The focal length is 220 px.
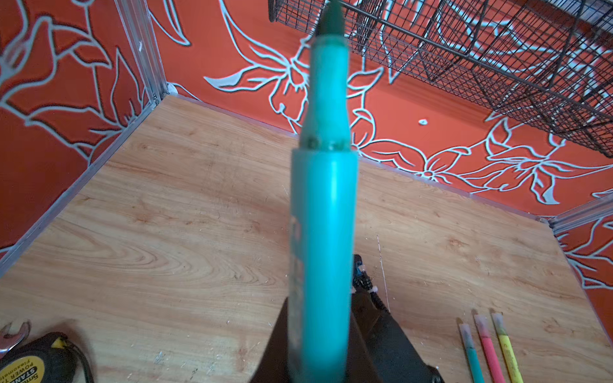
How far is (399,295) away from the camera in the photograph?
416 mm

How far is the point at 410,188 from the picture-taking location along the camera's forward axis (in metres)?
0.57

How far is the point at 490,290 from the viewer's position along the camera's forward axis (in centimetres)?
47.5

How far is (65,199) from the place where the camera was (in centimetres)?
36.8

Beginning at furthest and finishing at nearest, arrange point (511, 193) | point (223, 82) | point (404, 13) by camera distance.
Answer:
point (511, 193)
point (223, 82)
point (404, 13)

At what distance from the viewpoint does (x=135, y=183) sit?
39.4cm

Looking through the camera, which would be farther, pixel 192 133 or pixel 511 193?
pixel 511 193

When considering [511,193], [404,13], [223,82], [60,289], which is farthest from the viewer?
[511,193]

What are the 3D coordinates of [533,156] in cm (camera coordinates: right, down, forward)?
(55.8, -8.1, 52.2)

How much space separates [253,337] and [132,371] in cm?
14.6

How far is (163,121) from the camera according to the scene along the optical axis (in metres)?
0.47

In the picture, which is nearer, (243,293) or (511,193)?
(243,293)

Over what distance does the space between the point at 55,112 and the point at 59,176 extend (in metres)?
0.10

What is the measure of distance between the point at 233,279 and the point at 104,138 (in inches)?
15.08

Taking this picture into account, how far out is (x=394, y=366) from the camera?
0.14 meters

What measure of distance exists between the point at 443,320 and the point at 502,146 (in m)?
0.41

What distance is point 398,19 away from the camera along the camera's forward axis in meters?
0.36

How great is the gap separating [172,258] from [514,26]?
2.129ft

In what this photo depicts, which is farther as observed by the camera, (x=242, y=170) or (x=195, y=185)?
(x=242, y=170)

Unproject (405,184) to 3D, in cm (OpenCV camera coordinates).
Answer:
(26.3, -1.8, 57.3)

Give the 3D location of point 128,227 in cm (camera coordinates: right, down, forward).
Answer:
(-28.5, 5.3, 35.8)

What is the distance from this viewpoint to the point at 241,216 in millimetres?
415

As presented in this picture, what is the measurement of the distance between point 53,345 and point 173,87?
1.604 feet
